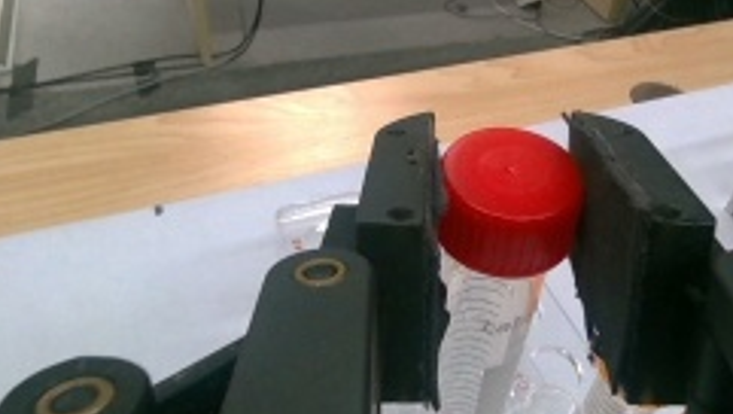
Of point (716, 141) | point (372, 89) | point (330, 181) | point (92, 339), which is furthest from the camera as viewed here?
point (372, 89)

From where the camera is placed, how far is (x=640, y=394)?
8.4 cm

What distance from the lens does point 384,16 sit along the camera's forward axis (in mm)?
1826

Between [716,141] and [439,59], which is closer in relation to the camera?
[716,141]

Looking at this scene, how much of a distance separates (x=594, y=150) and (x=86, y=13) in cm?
192.6

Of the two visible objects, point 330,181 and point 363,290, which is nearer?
point 363,290

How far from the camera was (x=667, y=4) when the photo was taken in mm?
1480

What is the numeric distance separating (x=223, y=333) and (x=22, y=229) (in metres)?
0.137

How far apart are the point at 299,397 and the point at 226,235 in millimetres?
279

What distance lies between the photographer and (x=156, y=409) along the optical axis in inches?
2.59

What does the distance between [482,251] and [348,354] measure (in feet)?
0.140

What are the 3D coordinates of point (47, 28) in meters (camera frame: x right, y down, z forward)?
(-0.799, -0.453, 1.723)

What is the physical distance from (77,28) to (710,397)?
1.886 m

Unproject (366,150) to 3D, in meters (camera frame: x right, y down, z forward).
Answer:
(0.001, -0.035, 0.407)

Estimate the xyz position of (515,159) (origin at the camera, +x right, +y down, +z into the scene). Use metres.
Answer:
(0.025, -0.008, 0.107)

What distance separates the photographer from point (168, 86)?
5.083 feet

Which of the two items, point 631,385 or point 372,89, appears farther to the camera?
point 372,89

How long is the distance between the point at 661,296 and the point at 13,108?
161.3 centimetres

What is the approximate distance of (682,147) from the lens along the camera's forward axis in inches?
15.37

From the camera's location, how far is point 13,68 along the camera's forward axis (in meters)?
1.589

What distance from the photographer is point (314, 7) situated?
1846 mm

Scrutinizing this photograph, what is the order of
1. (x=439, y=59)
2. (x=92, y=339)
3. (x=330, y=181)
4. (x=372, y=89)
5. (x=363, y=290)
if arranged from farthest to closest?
(x=439, y=59) → (x=372, y=89) → (x=330, y=181) → (x=92, y=339) → (x=363, y=290)

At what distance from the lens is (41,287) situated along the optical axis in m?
0.306
